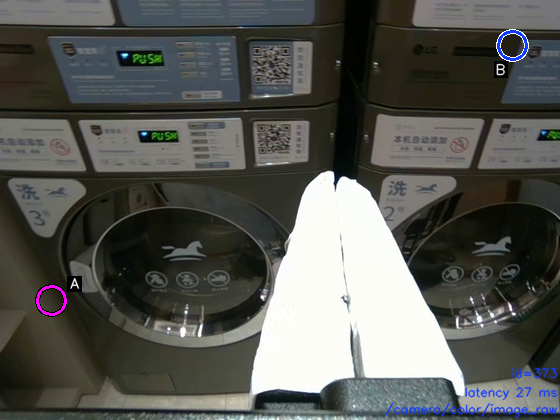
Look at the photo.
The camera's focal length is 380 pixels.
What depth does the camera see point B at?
59.0 centimetres
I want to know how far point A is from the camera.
102.1 centimetres
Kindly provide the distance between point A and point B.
116.7 centimetres
